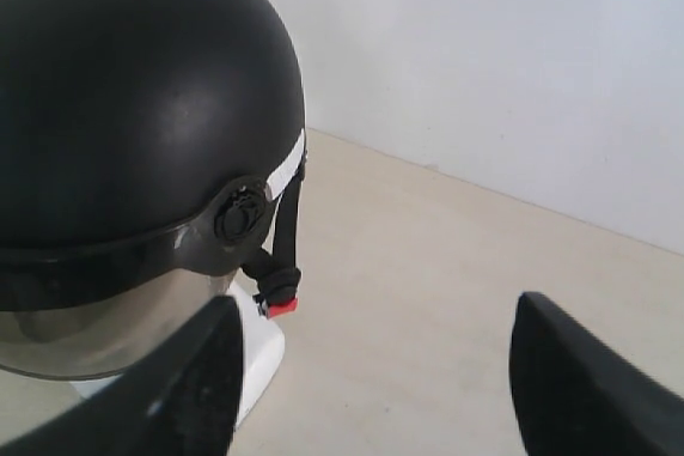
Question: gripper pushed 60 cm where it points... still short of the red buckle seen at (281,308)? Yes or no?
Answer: No

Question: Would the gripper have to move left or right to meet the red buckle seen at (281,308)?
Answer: I'd say left.

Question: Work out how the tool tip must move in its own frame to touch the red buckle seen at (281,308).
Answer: The gripper should go 7.2 cm to the left, 18.1 cm down and 28.6 cm forward.

